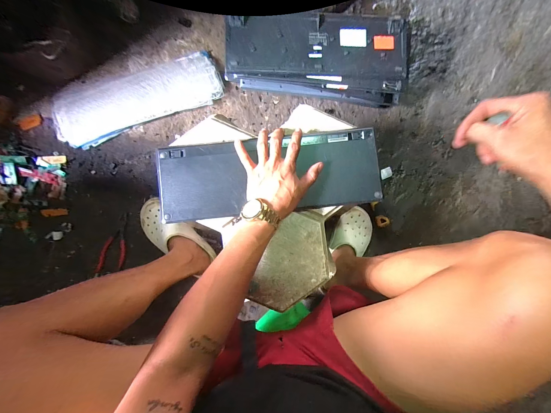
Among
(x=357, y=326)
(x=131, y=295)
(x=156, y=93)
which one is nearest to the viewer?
(x=357, y=326)

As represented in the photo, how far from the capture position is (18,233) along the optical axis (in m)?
0.685

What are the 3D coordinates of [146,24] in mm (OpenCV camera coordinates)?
(-365, -515, 663)

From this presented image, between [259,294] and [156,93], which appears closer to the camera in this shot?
[259,294]

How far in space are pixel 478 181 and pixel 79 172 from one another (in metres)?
1.180

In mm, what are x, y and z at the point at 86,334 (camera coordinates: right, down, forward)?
(-276, 187, 341)

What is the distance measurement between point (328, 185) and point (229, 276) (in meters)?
0.245

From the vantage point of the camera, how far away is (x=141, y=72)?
0.671 metres

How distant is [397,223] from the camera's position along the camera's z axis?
71.7 cm

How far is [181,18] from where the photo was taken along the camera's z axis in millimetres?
704

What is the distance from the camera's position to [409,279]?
34.3cm

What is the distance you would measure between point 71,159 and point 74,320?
54.4 centimetres

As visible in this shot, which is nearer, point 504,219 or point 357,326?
point 357,326

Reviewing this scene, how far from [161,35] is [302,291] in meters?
0.803

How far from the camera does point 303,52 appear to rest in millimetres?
571

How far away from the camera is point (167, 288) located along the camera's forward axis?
0.497 metres

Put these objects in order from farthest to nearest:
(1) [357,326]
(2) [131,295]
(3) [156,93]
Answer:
(3) [156,93], (2) [131,295], (1) [357,326]

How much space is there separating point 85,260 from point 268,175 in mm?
676

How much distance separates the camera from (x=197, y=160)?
433 mm

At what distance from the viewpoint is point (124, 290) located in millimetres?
397

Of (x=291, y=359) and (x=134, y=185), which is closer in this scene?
(x=291, y=359)

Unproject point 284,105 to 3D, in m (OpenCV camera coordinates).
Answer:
(0.027, -0.309, 0.715)

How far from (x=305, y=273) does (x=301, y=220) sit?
0.102 m
